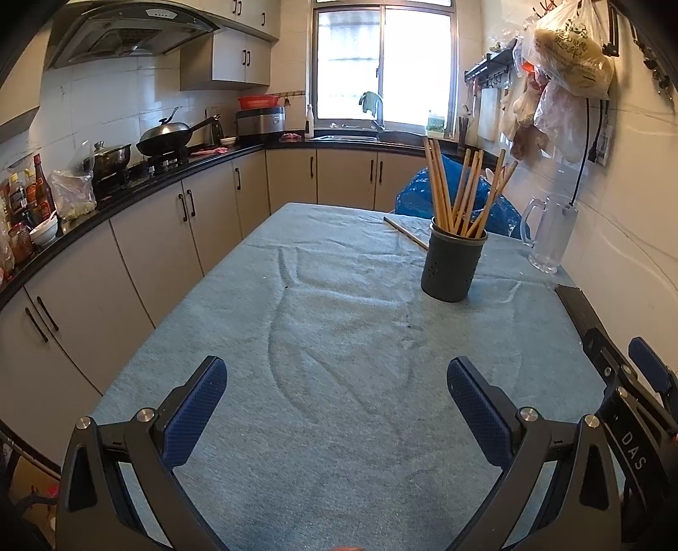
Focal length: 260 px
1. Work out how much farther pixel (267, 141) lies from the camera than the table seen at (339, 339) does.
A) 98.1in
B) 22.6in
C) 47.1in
C
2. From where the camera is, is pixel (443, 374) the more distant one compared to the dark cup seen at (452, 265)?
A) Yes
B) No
B
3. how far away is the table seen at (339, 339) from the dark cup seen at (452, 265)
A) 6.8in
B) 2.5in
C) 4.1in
A
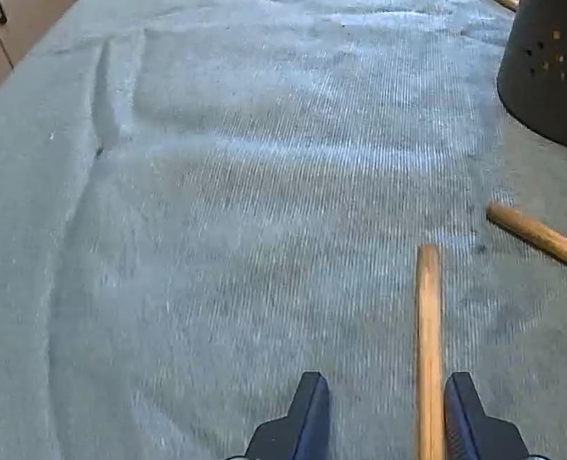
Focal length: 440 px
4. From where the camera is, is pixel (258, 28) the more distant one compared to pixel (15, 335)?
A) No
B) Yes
B
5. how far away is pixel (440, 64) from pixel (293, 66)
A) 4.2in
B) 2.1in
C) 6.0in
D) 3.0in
D
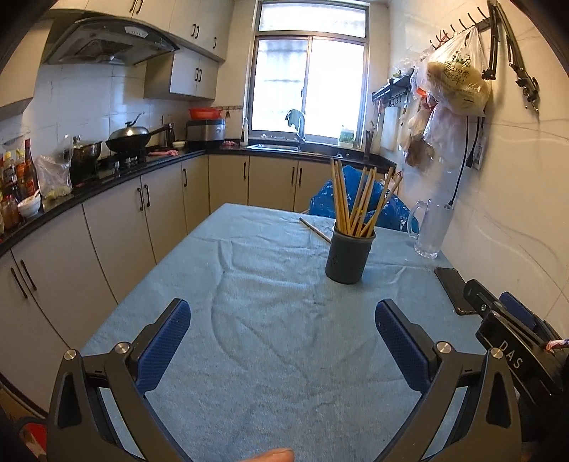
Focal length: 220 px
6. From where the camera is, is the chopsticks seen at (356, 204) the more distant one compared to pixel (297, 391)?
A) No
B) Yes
B
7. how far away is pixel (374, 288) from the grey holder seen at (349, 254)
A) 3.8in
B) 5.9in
A
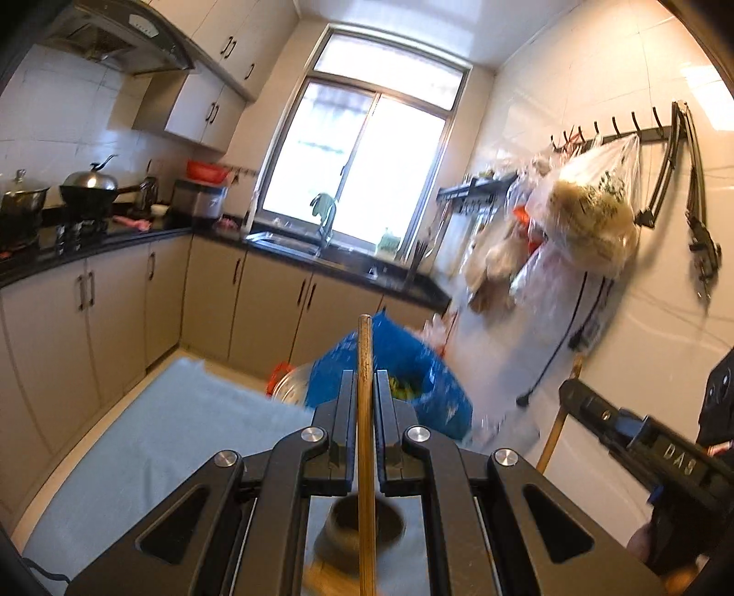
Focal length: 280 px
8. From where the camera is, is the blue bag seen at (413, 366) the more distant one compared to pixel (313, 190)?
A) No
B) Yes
A
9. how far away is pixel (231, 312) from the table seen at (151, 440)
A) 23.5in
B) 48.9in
B
